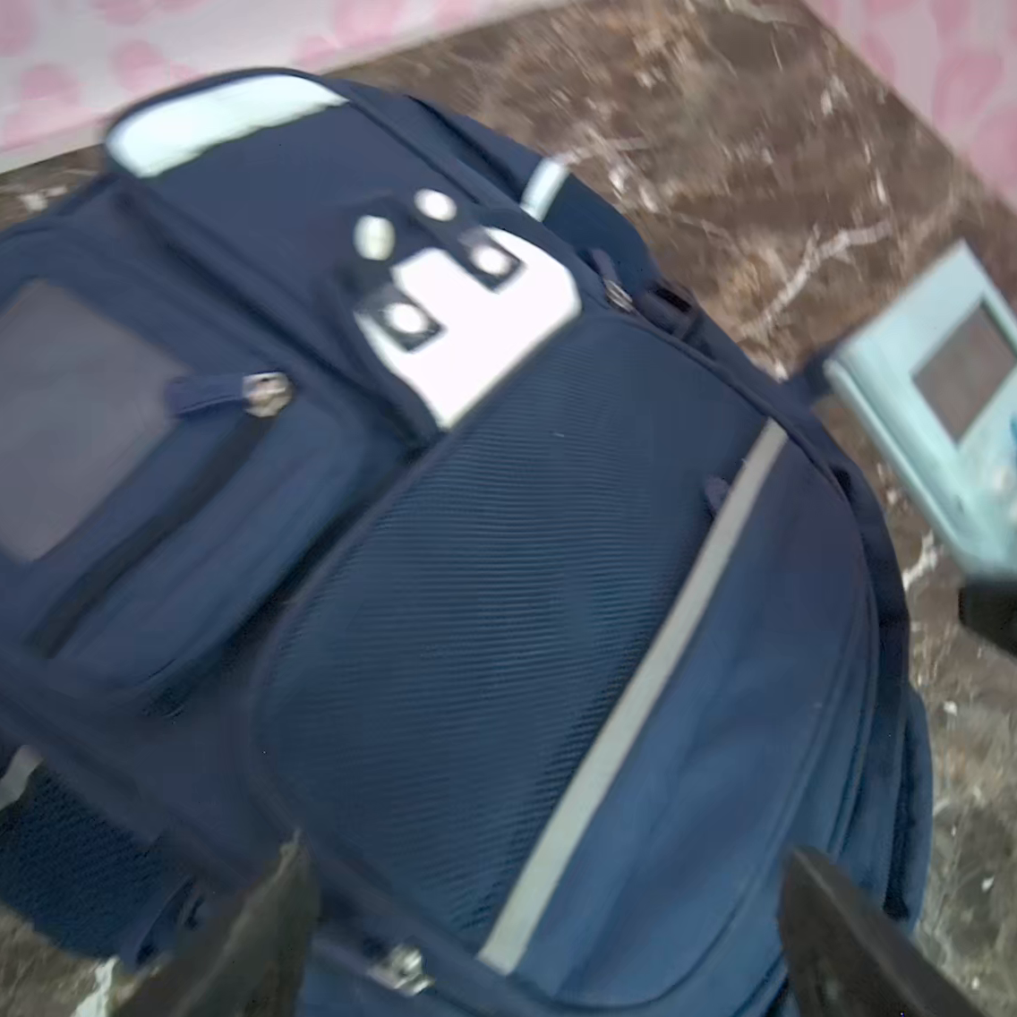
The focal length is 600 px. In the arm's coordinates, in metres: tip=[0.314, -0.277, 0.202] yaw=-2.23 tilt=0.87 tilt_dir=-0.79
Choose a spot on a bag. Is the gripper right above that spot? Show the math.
Bag: pixel (298, 505)
Going straight down, the gripper lands at: (491, 850)
Error right in the picture: about -0.064 m
Error up in the picture: about 0.094 m
Picture right, in the arm's axes = (cos(yaw), sin(yaw)) = (cos(-2.23), sin(-2.23)) = (-0.612, -0.790)
Picture up, in the arm's axes = (-sin(yaw), cos(yaw)) = (0.790, -0.612)
Move = error right * picture right + error up * picture up = -0.064 * (-0.612, -0.790) + 0.094 * (0.790, -0.612) = (0.113, -0.007) m
Goal = tip + move = (0.314, -0.277) + (0.113, -0.007) = (0.427, -0.284) m
Length of the move = sqrt(0.113^2 + (-0.007)^2) = 0.113 m
Lined up (within 0.02 m)? 0.113 >= 0.02, so no
